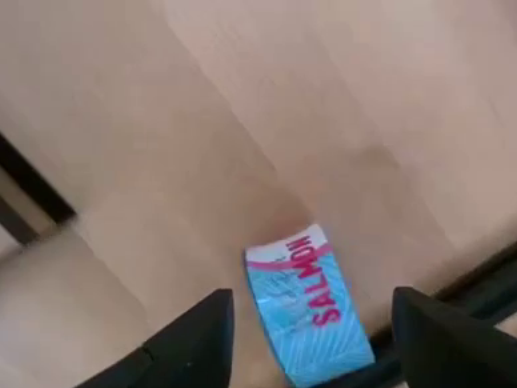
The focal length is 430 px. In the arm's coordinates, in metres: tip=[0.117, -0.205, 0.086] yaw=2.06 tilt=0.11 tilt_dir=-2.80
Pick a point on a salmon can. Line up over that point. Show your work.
Salmon can: pixel (307, 320)
Where the gripper would land: (293, 235)
Offset right in the picture ≈ 0.003 m
Offset up in the picture ≈ -0.028 m
Picture right, in the arm's axes = (cos(yaw), sin(yaw)) = (cos(2.06), sin(2.06)) = (-0.470, 0.883)
Picture up, in the arm's axes = (-sin(yaw), cos(yaw)) = (-0.883, -0.470)
Move = offset right × picture right + offset up × picture up = 0.003 × (-0.470, 0.883) + (-0.028) × (-0.883, -0.470) = (0.023, 0.016) m
New position = tip + move = (0.117, -0.205) + (0.023, 0.016) = (0.140, -0.189) m
Distance to move = √(0.023² + 0.016²) = 0.028 m
Lined up to begin with (within 0.02 m)? 0.028 ≥ 0.02, so no
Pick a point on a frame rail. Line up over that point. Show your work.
Frame rail: pixel (515, 272)
Where the gripper would land: (293, 235)
Offset right in the picture ≈ 0.103 m
Offset up in the picture ≈ -0.020 m
Picture right, in the arm's axes = (cos(yaw), sin(yaw)) = (cos(2.06), sin(2.06)) = (-0.470, 0.883)
Picture up, in the arm's axes = (-sin(yaw), cos(yaw)) = (-0.883, -0.470)
Move = offset right × picture right + offset up × picture up = 0.103 × (-0.470, 0.883) + (-0.020) × (-0.883, -0.470) = (-0.031, 0.100) m
New position = tip + move = (0.117, -0.205) + (-0.031, 0.100) = (0.086, -0.105) m
Distance to move = √((-0.031)² + 0.100²) = 0.105 m
Lined up to begin with (within 0.02 m)? 0.105 ≥ 0.02, so no
